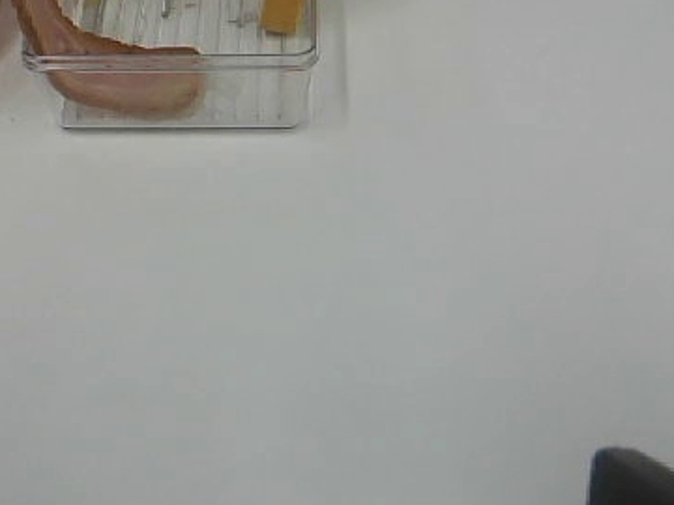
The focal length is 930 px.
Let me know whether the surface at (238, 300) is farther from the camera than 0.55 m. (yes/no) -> No.
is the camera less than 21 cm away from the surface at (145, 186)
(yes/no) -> No.
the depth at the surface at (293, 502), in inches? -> About 12.9 in.
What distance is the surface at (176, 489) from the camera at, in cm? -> About 32.9 cm.
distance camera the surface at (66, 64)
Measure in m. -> About 0.398 m.
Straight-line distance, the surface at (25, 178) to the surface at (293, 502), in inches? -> About 7.6 in.
